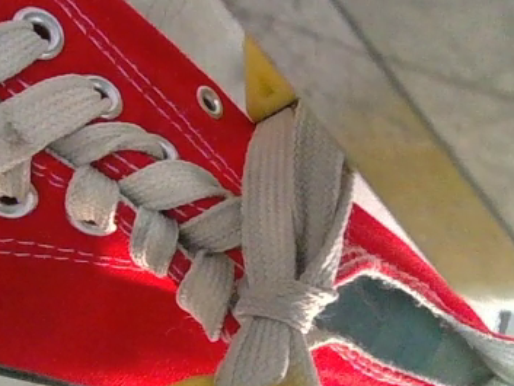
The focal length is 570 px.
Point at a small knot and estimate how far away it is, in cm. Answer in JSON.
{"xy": [291, 302], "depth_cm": 8.9}
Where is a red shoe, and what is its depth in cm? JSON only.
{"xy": [8, 286], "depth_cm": 11.4}
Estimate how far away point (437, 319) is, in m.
0.143
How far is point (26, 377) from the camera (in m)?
0.138
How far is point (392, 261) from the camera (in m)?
0.131
